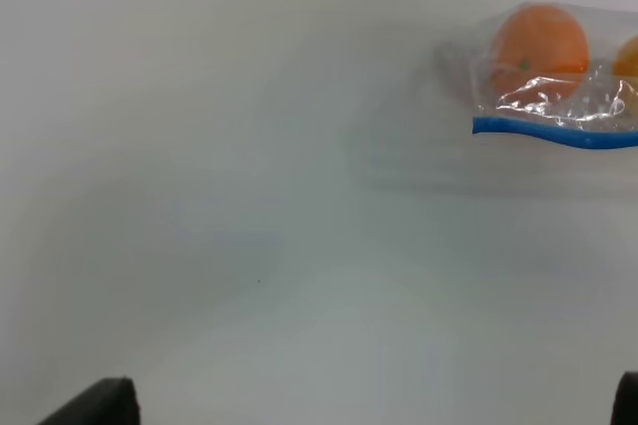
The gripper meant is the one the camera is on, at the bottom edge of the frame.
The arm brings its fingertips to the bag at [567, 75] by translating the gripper 14.6 centimetres to the right, 0.7 centimetres up and 39.8 centimetres forward.
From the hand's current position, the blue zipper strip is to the right.
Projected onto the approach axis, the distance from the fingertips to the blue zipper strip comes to 39.8 centimetres.
